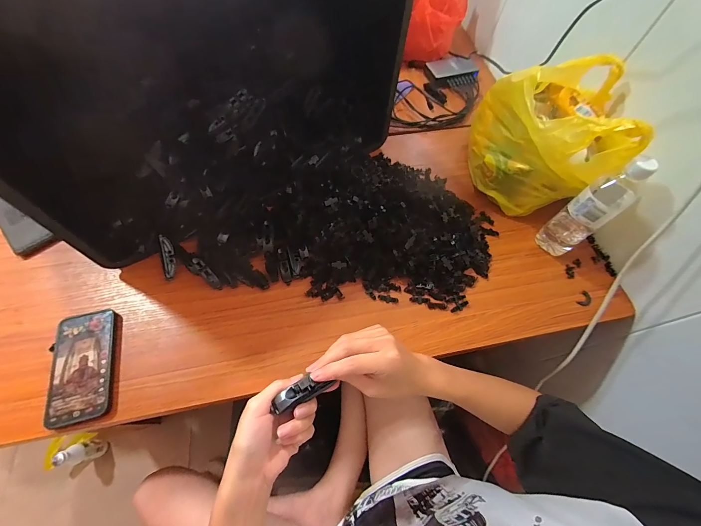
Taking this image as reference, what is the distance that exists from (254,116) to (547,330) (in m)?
0.681

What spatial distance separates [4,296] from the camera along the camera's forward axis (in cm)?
51.8

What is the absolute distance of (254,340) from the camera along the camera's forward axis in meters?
0.506

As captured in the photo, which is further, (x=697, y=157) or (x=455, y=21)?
(x=455, y=21)

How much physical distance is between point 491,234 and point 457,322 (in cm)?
20.4

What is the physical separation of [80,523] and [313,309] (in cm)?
104.3

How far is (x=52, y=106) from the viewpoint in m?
0.541

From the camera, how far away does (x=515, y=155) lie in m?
0.569

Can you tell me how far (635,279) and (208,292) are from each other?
75.7cm

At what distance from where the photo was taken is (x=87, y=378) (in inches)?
18.20

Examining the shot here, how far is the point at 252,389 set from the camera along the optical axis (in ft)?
1.515

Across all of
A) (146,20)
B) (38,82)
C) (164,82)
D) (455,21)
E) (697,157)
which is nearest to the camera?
(697,157)

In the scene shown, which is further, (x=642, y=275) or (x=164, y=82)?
(x=164, y=82)

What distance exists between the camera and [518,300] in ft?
1.793

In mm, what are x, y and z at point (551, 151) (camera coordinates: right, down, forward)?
(309, -171, 476)

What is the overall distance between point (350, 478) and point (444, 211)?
0.553 m

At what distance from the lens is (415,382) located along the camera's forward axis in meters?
0.330

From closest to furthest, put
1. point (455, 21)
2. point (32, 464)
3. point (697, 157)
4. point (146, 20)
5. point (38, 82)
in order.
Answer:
1. point (697, 157)
2. point (38, 82)
3. point (146, 20)
4. point (455, 21)
5. point (32, 464)

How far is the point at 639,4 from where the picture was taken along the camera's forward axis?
54.7 cm

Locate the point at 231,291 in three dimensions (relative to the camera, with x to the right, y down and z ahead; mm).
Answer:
(-209, 50, 541)

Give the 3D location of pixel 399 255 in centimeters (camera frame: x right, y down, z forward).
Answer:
(8.5, -1.3, 54.1)

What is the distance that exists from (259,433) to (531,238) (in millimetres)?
592

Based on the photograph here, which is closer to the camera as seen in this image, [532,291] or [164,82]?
[532,291]
